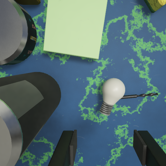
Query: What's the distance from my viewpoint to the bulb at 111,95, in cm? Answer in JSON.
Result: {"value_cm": 16.6}
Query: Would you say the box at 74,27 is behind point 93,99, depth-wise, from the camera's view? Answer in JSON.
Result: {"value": false}
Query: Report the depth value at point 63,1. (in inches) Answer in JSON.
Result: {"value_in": 6.2}
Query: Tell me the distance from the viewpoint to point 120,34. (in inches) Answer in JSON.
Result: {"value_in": 7.2}
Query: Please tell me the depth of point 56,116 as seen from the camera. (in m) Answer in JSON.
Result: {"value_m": 0.207}
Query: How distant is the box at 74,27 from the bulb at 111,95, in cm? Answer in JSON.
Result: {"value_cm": 9.6}
